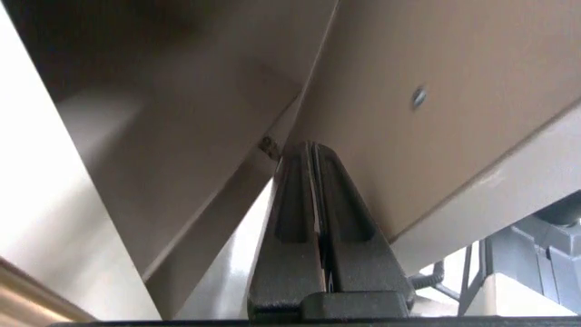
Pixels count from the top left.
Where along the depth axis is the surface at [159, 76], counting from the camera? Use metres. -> About 0.383 m from the camera.
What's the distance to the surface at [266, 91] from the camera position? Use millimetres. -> Its depth is about 446 mm.
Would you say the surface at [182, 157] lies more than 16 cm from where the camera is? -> Yes.
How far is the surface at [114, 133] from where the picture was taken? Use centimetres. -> The camera is 32.3 cm from the surface at [114, 133].
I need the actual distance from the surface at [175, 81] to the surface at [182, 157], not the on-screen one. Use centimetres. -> It's about 11.4 cm.
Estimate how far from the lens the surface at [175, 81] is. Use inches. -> Roughly 15.4 in from the viewpoint.
